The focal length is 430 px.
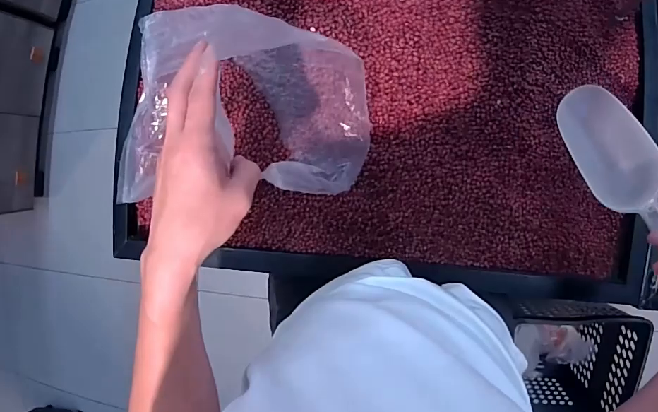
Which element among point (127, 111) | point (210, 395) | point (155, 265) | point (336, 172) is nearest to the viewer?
point (155, 265)

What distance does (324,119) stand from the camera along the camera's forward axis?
0.500 meters

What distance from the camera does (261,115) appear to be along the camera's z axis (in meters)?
0.527

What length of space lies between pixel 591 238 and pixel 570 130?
0.179m

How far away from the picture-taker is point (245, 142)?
53.5 centimetres

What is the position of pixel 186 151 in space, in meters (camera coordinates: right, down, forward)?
(-0.105, -0.042, 0.304)

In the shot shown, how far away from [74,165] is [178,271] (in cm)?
192.5

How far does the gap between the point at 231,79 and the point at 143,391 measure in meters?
0.376

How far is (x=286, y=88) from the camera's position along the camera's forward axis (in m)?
0.500

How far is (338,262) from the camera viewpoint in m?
0.585

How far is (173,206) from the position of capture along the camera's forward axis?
30.2 cm

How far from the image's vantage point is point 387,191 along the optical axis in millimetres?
529

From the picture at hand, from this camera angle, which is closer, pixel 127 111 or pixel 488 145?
pixel 488 145

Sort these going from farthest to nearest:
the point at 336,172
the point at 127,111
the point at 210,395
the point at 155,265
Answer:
the point at 127,111, the point at 336,172, the point at 210,395, the point at 155,265

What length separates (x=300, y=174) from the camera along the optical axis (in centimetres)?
48.2

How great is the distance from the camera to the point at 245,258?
0.595 metres

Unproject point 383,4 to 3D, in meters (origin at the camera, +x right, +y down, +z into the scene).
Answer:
(0.053, -0.226, 0.443)

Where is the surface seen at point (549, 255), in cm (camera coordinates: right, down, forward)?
(30.4, 6.2, 54.0)

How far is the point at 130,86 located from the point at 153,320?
1.451ft

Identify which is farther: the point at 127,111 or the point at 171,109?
the point at 127,111

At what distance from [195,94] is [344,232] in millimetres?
309

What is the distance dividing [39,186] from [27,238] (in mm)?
298
